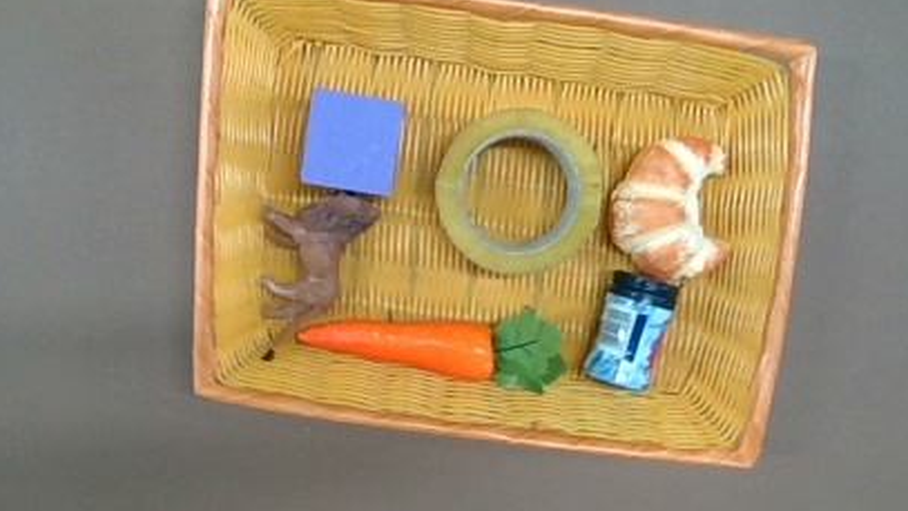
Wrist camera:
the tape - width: 11 cm.
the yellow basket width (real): 39 cm.
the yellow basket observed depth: 59 cm.
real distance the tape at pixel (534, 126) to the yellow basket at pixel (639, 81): 8 cm.
